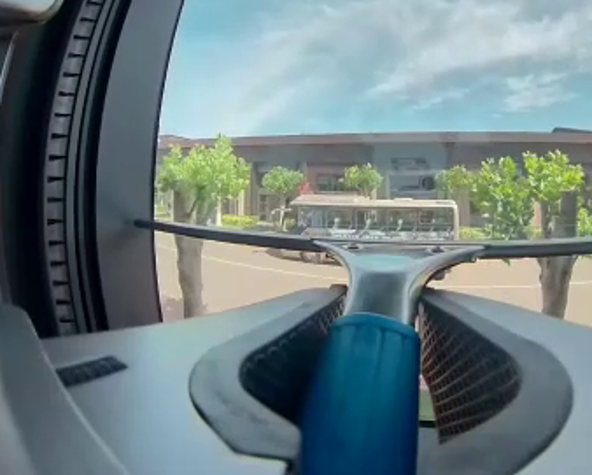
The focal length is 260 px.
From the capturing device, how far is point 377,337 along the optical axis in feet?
0.293

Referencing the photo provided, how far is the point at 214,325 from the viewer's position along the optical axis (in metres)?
0.083

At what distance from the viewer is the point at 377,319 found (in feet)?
0.305

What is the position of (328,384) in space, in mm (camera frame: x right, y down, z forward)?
(8, 49, 89)

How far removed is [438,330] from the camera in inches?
3.45

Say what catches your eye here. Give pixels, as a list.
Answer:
- blue handle (359, 447)
- blade (587, 244)

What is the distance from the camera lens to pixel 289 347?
0.281 feet

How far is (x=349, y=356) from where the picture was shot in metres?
0.089

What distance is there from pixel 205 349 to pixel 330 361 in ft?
0.134

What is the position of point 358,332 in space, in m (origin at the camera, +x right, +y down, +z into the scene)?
(0.020, 0.033, 0.092)

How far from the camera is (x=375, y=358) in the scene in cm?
8.7

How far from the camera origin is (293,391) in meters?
0.092
